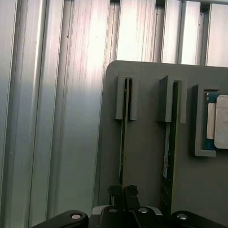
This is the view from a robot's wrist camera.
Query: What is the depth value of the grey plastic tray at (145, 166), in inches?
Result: Roughly 7 inches.
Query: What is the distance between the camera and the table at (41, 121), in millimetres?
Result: Roughly 189 millimetres.
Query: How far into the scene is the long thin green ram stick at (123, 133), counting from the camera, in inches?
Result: Roughly 7 inches.
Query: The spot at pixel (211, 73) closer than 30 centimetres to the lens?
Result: Yes.
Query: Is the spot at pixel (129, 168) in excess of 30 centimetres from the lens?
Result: No.
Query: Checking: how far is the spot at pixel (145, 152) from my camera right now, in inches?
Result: Roughly 7 inches.
